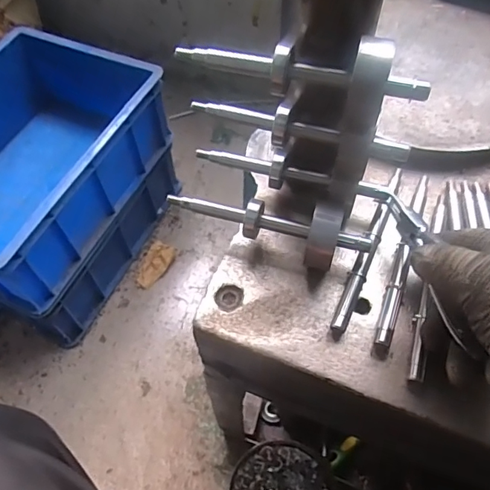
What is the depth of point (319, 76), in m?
0.303
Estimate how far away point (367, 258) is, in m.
0.381
